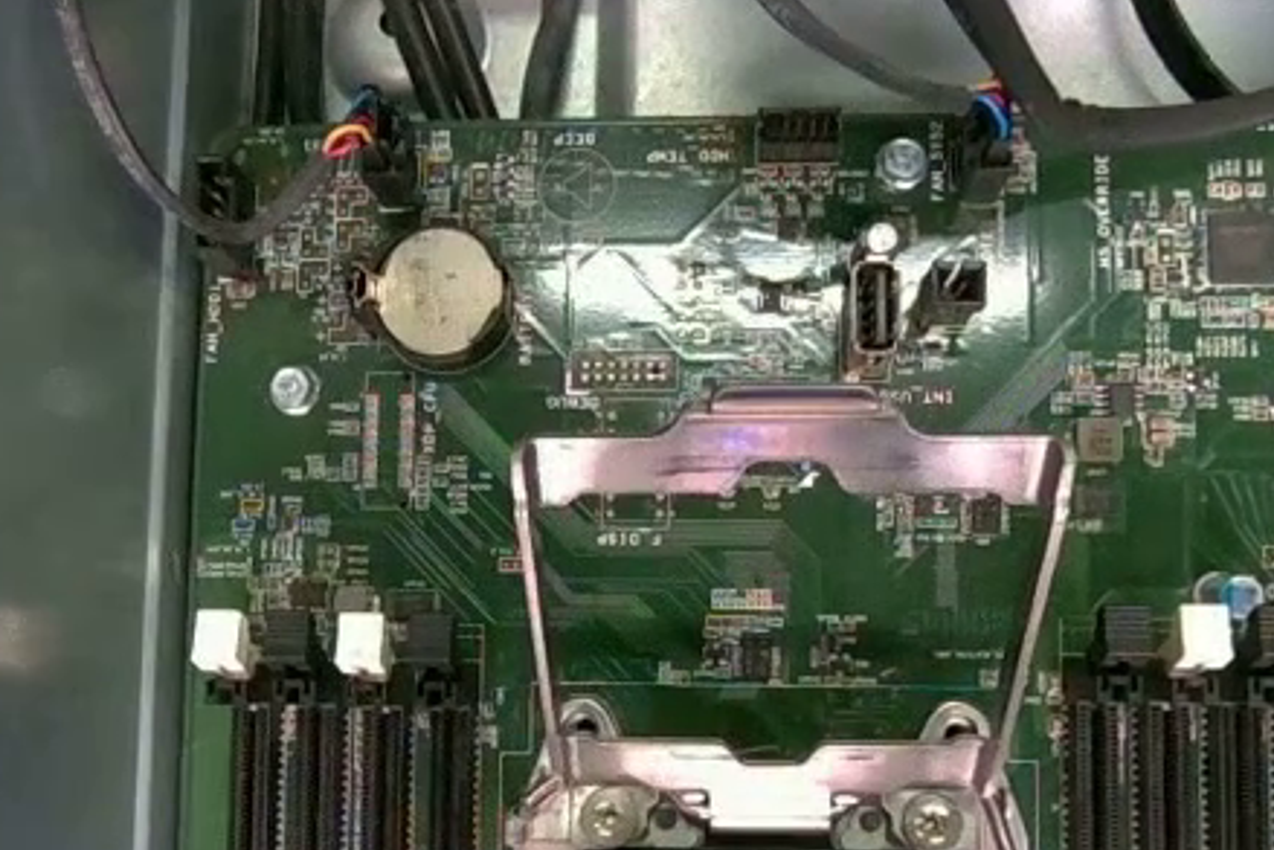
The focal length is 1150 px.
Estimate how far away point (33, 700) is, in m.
0.144
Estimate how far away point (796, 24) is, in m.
0.136
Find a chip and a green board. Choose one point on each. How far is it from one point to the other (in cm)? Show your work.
Chip: pixel (1243, 236), depth ≈ 17.3 cm
Green board: pixel (1185, 297), depth ≈ 17.4 cm
Gap in the image plane ≈ 1.3 cm
Depth gap = 17.4 − 17.3 = 0.1 cm
Distance = √(gap in the image plane² + depth gap²) = √(1.3² + 0.1²) = 1.3 cm
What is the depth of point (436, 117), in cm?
19.3
